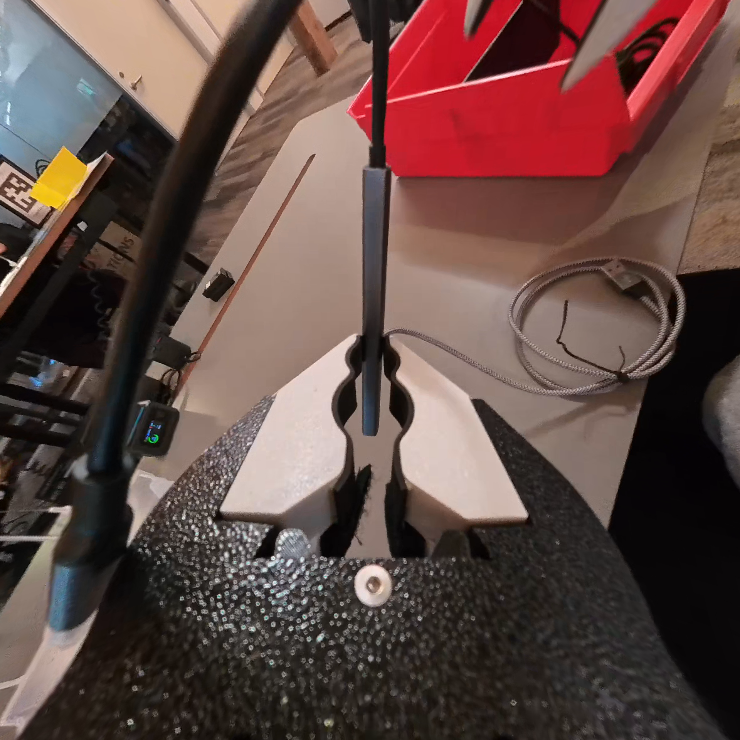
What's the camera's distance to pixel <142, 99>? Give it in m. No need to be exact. 3.01m
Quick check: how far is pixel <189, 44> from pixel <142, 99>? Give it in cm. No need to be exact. 84cm
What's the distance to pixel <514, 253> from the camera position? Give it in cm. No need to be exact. 29cm
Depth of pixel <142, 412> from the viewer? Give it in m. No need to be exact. 0.46m
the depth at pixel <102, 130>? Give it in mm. 2867mm
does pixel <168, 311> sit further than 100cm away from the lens yes
